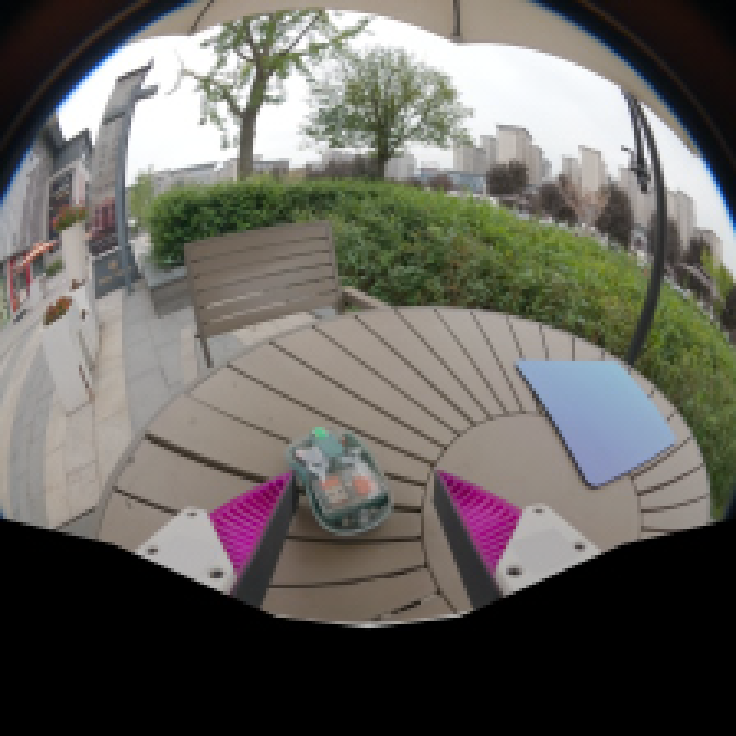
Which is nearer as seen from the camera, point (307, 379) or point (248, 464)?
point (248, 464)

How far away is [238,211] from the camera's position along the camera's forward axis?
2581 millimetres

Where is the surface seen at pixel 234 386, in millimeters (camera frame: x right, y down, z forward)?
(-153, 22, 304)

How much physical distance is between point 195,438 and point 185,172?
5612mm

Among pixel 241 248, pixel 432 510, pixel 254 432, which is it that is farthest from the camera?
pixel 241 248

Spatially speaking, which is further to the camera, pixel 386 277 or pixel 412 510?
pixel 386 277

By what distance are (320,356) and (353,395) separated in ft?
0.280

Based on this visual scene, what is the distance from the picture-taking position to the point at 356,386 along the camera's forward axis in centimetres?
31.3

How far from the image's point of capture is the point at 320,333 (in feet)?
1.336

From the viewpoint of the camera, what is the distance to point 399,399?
11.70 inches

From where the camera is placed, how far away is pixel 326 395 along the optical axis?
298 millimetres

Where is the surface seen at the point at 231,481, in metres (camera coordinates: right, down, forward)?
(-0.111, 0.093, 0.201)

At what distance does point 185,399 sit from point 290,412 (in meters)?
0.129

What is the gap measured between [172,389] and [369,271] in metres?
1.677

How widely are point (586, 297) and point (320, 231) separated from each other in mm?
1351

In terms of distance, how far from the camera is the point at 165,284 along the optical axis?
2125 mm

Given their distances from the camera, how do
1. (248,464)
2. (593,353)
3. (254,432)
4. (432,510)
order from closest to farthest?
(432,510)
(248,464)
(254,432)
(593,353)

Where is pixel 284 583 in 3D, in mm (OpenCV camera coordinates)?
(-54, 139, 139)

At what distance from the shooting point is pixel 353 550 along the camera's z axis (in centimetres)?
16.4

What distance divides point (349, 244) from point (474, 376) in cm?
209.7

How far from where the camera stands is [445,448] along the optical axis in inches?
9.69

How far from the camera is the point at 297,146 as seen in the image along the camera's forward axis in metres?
4.232

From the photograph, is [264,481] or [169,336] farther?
[169,336]
